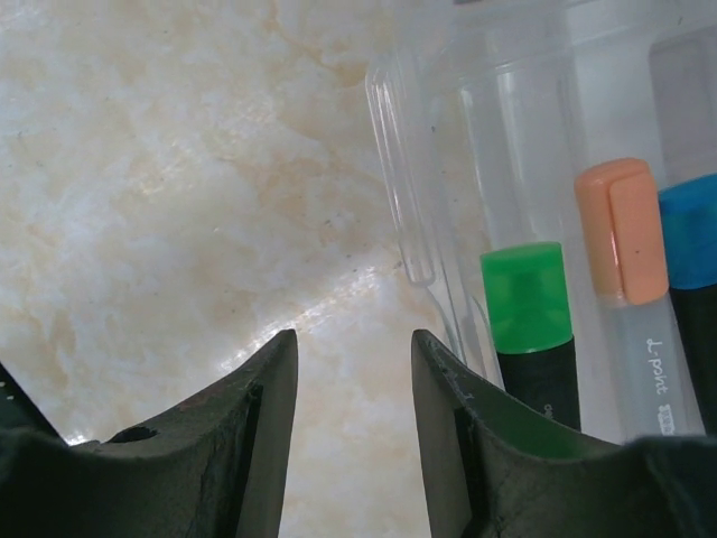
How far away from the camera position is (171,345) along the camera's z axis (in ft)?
1.012

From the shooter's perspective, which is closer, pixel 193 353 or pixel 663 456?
pixel 663 456

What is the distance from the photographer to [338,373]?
1.048 feet

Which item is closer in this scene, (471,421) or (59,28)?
(471,421)

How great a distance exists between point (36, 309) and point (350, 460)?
0.730ft

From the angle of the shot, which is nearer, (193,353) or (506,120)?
(506,120)

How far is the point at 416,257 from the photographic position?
12.11 inches

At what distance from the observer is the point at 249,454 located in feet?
0.263

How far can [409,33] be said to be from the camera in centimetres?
28.1

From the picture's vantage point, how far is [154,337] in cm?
30.7

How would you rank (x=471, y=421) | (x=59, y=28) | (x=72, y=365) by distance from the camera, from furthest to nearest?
(x=72, y=365) > (x=59, y=28) > (x=471, y=421)

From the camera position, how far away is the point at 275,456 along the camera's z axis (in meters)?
0.107

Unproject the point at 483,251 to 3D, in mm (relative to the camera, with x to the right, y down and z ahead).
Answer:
(80, -11, 309)

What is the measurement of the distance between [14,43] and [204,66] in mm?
103

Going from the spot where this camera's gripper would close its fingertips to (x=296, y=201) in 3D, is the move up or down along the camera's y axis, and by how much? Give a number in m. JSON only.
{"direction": "up", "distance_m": 0.063}

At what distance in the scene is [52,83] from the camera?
0.274 metres

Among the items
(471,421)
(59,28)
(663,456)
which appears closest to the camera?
(663,456)

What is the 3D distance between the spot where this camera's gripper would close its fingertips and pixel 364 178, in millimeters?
166

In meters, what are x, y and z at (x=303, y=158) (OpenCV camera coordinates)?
(-0.033, -0.066, 0.291)

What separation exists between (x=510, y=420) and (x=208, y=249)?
0.251 meters

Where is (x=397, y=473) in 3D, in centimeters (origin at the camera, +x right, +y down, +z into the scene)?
(2.7, 14.3, 33.7)

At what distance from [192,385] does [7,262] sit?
0.132 metres

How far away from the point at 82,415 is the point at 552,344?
29.3 centimetres

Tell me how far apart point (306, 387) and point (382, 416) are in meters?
0.056

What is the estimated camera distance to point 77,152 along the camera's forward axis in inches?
11.12

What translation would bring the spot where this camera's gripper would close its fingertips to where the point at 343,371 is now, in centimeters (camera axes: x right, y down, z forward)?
(-0.9, 4.6, 17.0)

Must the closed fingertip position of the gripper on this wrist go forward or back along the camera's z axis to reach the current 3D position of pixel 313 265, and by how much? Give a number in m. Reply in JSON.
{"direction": "forward", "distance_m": 0.155}
